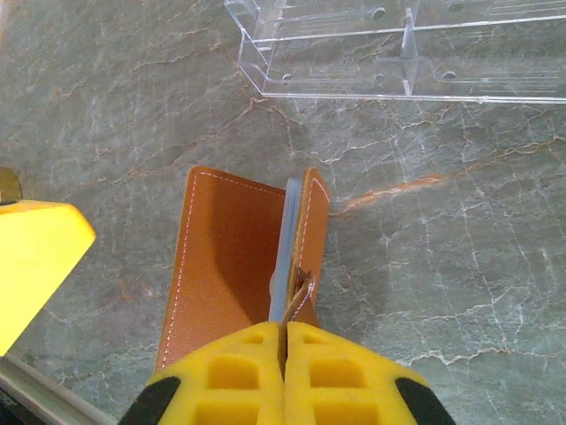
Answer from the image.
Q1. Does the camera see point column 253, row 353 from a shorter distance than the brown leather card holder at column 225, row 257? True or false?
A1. true

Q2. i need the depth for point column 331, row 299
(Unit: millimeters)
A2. Around 190 mm.

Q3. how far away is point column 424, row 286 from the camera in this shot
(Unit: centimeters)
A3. Its depth is about 16.9 cm.

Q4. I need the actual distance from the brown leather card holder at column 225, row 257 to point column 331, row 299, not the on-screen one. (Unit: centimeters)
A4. I'd say 6.4 cm.

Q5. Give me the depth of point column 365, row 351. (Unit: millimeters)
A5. I'd say 74 mm.

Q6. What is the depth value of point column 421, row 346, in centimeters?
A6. I'd say 16.5 cm.

